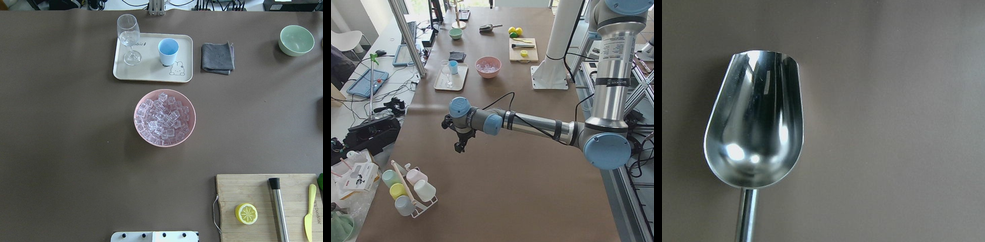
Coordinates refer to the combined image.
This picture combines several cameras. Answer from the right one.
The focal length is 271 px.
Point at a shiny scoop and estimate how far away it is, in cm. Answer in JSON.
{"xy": [758, 128], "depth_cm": 28.7}
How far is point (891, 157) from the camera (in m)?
0.329
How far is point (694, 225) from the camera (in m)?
0.309
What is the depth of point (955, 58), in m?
0.332
